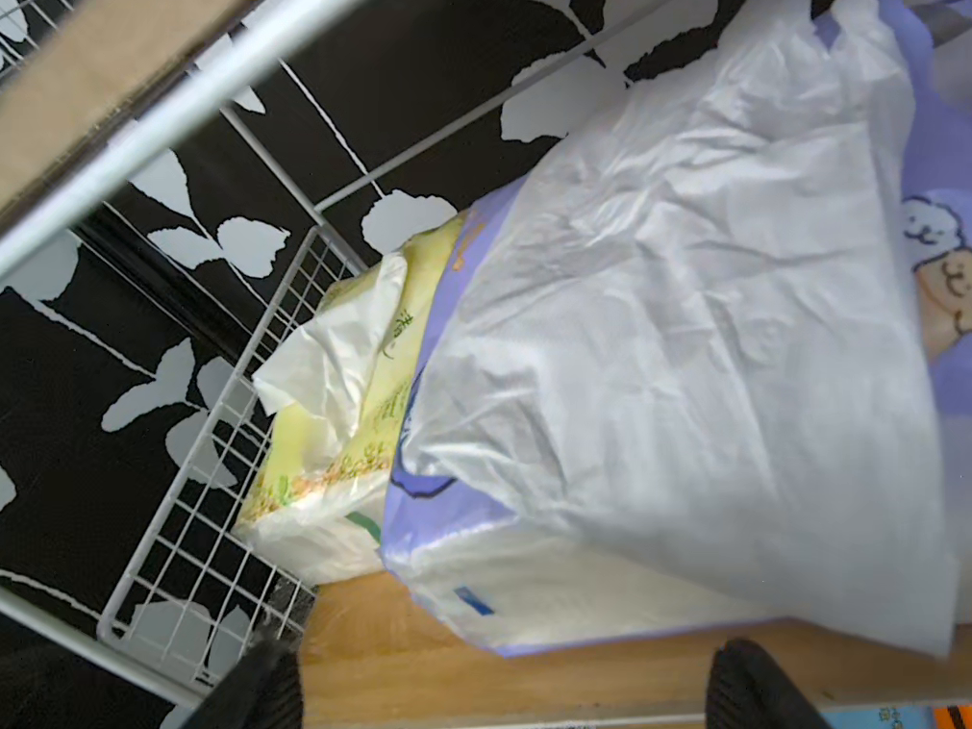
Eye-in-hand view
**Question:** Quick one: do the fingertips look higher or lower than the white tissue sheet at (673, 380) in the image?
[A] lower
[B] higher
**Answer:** A

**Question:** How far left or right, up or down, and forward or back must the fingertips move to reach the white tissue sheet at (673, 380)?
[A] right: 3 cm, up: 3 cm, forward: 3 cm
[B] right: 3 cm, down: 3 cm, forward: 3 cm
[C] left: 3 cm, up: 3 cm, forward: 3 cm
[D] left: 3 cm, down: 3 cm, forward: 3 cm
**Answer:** A

